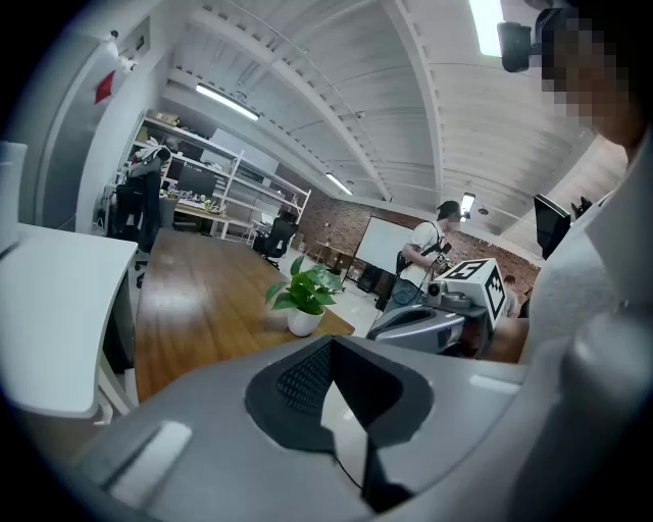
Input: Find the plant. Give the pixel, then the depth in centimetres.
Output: [303, 296], 38.2 cm
